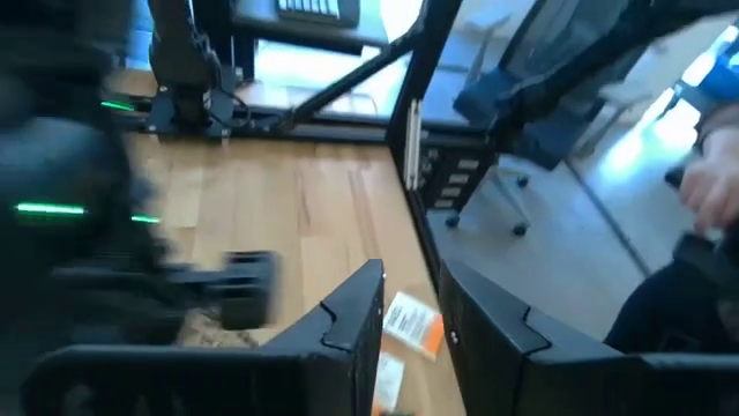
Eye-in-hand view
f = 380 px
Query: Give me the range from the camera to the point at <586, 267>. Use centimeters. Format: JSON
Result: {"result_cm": 181.1}
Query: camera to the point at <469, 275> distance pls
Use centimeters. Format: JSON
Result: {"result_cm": 9.3}
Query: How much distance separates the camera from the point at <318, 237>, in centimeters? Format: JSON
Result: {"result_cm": 55.8}
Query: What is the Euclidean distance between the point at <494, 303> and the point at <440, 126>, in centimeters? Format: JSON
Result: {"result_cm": 74.1}
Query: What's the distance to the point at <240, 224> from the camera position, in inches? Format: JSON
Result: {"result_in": 21.3}
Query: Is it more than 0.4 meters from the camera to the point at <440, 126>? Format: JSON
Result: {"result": true}
